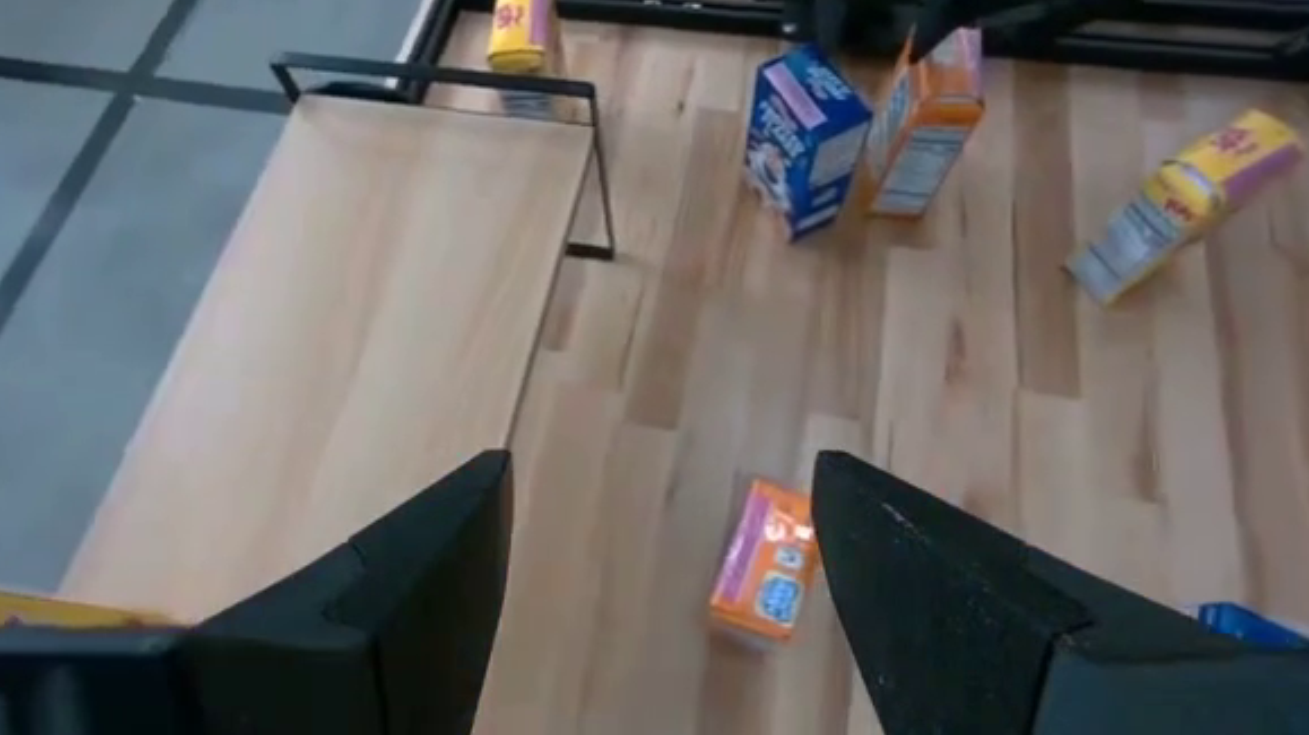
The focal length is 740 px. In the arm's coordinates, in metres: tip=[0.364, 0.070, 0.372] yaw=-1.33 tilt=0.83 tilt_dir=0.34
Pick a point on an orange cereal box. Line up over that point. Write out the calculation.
Orange cereal box: at (769, 566)
Spot straight below the gripper: (695, 672)
Offset right in the image: about 0.038 m
Offset up in the image: about 0.038 m
Image right, in the arm's axes = (cos(yaw), sin(yaw)) = (cos(-1.33), sin(-1.33)) = (0.238, -0.971)
Image up, in the arm's axes = (-sin(yaw), cos(yaw)) = (0.971, 0.238)
Move = offset right * image right + offset up * image up = 0.038 * (0.238, -0.971) + 0.038 * (0.971, 0.238) = (0.046, -0.028) m
New position = tip + move = (0.364, 0.070) + (0.046, -0.028) = (0.410, 0.042) m
Distance to move = sqrt(0.046^2 + (-0.028)^2) = 0.054 m
Lined up to begin with (within 0.02 m)? 0.054 >= 0.02, so no
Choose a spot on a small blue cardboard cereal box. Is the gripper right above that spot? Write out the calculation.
Small blue cardboard cereal box: at (810, 107)
Spot straight below the gripper: (695, 672)
Offset right in the image: about 0.091 m
Offset up in the image: about 0.319 m
Image right, in the arm's axes = (cos(yaw), sin(yaw)) = (cos(-1.33), sin(-1.33)) = (0.238, -0.971)
Image up, in the arm's axes = (-sin(yaw), cos(yaw)) = (0.971, 0.238)
Move = offset right * image right + offset up * image up = 0.091 * (0.238, -0.971) + 0.319 * (0.971, 0.238) = (0.331, -0.012) m
New position = tip + move = (0.364, 0.070) + (0.331, -0.012) = (0.695, 0.058) m
Distance to move = sqrt(0.331^2 + (-0.012)^2) = 0.331 m
Lined up (within 0.02 m)? 0.331 >= 0.02, so no
